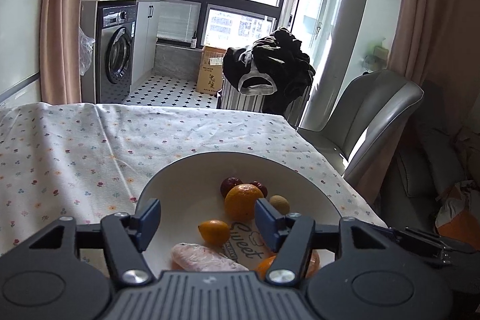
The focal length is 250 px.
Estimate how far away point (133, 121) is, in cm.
39.6
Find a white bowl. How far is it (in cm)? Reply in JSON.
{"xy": [178, 175], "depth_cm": 25.8}
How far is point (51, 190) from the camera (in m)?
0.23
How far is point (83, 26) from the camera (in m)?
1.25
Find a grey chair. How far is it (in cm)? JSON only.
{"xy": [375, 118], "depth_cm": 83.3}
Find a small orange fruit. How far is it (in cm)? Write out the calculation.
Position in the image: (213, 231)
Endpoints: (203, 221), (226, 242)
Size in the image = sqrt((226 - 203)**2 + (242 - 221)**2) = 31 px
Actual size ~ 2.8 cm
Distance from the camera = focal length * actual size / size in the image = 250 * 2.8 / 31 = 22.6 cm
